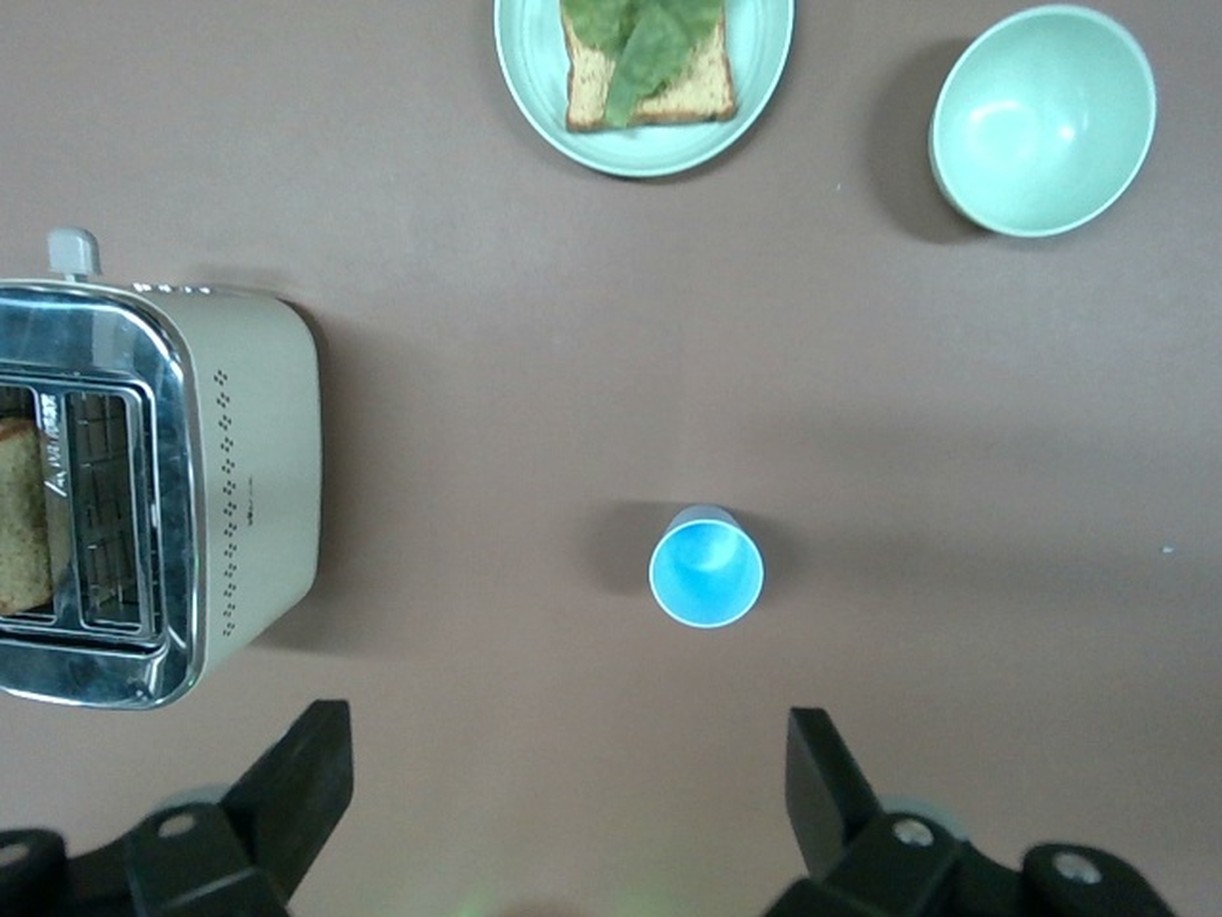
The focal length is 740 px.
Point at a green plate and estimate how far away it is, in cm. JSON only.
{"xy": [531, 56], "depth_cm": 50.8}
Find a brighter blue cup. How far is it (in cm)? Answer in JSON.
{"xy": [707, 564], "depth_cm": 57.8}
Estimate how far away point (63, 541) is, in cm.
42.7
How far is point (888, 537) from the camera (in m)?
0.576
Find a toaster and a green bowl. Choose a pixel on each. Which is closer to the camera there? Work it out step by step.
Toaster: at (163, 400), depth ≈ 40.0 cm
Green bowl: at (1041, 132), depth ≈ 49.9 cm
Compare the depths: 40.0 < 49.9
Closer to the camera: toaster
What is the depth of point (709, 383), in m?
0.559
